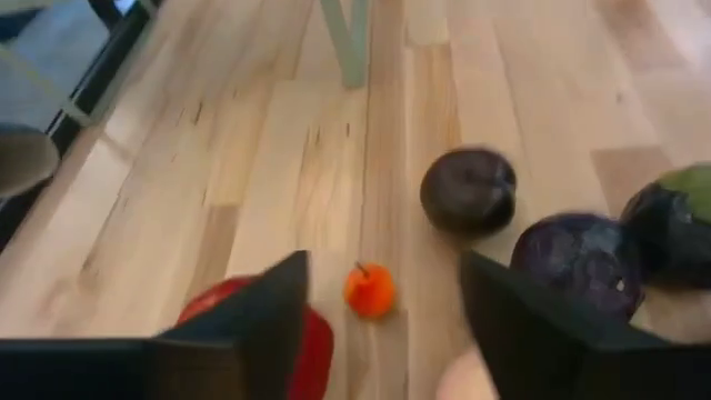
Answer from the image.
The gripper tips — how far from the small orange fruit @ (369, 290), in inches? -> 4.0in.
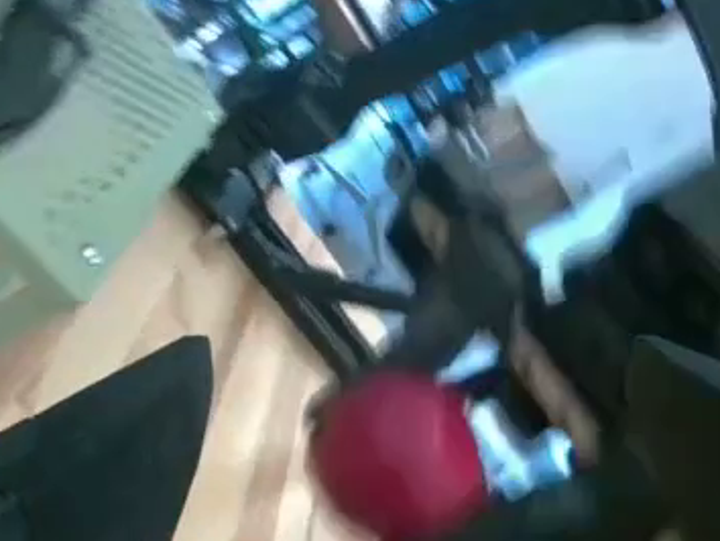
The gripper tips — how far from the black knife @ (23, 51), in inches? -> 9.0in.
